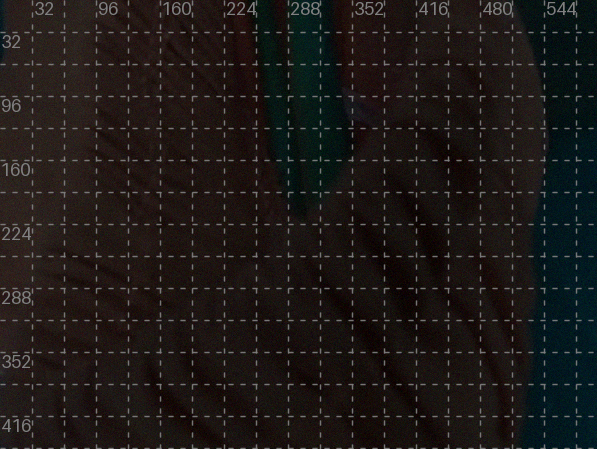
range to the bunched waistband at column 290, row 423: 66 millimetres
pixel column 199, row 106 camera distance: 98 millimetres
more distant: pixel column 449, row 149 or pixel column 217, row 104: pixel column 217, row 104
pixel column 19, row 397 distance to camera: 70 millimetres
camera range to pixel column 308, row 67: 88 millimetres
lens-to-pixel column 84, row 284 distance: 75 millimetres
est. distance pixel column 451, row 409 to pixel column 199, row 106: 52 millimetres
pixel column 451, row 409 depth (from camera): 70 millimetres
